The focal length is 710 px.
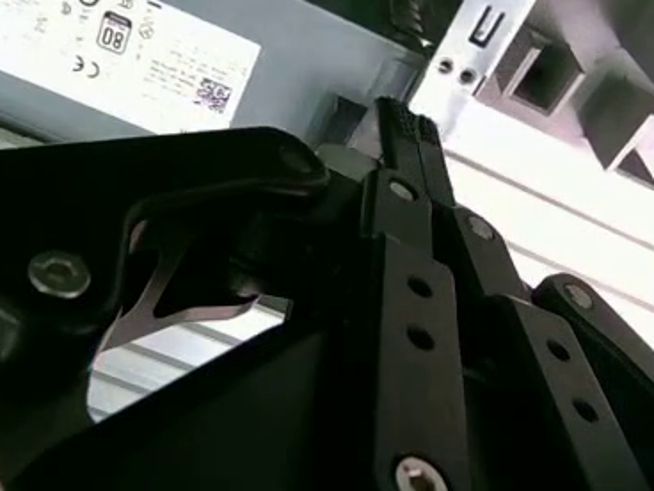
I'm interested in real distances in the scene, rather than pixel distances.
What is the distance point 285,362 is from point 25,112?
180mm

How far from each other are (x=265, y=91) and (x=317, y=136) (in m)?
0.021

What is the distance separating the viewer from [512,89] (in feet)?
1.086

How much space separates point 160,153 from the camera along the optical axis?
103mm

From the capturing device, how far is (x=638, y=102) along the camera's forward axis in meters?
0.346

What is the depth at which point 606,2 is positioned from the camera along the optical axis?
1.117ft

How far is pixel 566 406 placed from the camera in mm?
83

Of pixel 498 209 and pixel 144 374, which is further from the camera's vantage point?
pixel 144 374

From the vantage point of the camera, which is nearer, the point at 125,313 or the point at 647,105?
the point at 125,313

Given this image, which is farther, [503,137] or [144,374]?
[144,374]

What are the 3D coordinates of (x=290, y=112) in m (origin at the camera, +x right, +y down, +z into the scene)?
(-0.011, -0.042, 0.220)

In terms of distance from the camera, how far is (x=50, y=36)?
211 mm

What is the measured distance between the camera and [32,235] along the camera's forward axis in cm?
7.9

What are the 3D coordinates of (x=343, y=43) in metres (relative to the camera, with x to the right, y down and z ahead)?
(0.005, -0.060, 0.206)

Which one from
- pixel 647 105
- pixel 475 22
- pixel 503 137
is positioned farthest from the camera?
pixel 503 137

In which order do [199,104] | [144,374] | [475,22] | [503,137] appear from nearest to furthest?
[475,22]
[199,104]
[503,137]
[144,374]

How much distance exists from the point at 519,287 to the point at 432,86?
0.097 metres

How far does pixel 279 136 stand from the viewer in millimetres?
123

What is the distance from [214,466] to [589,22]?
342mm

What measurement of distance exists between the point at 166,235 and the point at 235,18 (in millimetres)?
124

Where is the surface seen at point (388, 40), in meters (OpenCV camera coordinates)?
(0.018, -0.061, 0.205)

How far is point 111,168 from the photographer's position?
9.4 centimetres

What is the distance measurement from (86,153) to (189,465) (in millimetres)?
48
